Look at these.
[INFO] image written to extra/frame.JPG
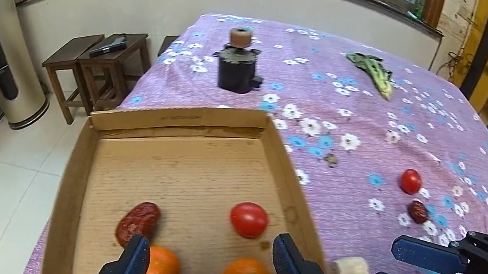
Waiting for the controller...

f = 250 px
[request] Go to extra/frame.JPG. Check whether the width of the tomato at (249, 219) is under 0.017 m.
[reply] no
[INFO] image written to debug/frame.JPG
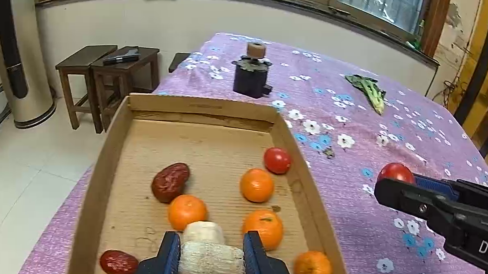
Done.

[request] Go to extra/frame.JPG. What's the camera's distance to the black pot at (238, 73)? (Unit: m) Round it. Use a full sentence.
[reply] The z-distance from the camera to the black pot at (238, 73) is 0.34 m.
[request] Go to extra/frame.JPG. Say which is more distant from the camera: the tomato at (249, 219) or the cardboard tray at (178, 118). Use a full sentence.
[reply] For the tomato at (249, 219) versus the cardboard tray at (178, 118), the deeper object is the cardboard tray.
